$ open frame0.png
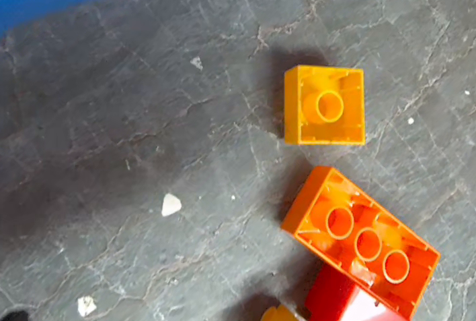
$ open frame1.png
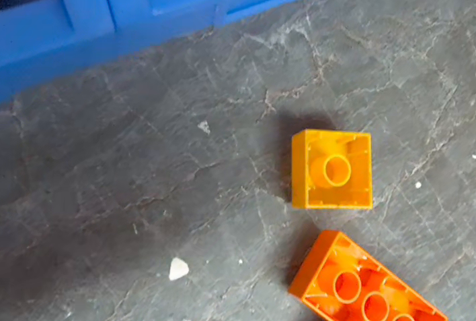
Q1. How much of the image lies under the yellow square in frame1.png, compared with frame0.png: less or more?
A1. Less

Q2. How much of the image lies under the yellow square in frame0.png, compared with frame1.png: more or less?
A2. More

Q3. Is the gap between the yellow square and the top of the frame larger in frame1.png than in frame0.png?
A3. Yes

